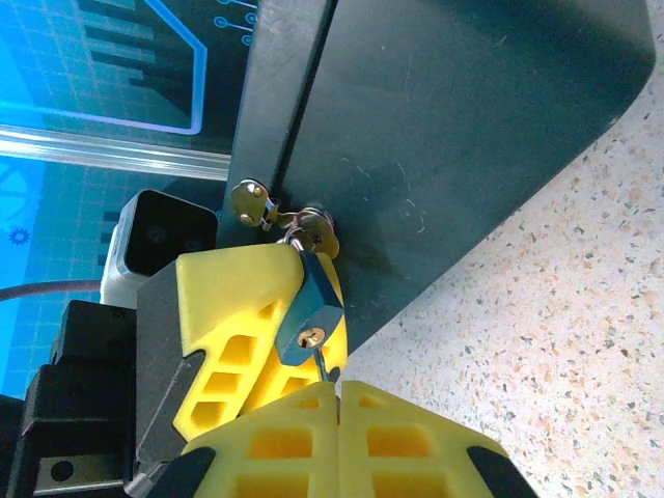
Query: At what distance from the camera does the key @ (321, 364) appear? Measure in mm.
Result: About 125 millimeters from the camera.
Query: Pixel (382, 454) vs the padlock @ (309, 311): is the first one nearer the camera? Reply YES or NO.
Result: YES
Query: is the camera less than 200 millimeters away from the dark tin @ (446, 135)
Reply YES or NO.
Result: YES
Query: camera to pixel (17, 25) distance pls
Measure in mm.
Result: 533 millimeters or so.
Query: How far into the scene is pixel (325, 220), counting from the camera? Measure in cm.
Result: Somewhere near 12.3 centimeters.
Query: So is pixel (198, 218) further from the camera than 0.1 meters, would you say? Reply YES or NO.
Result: YES
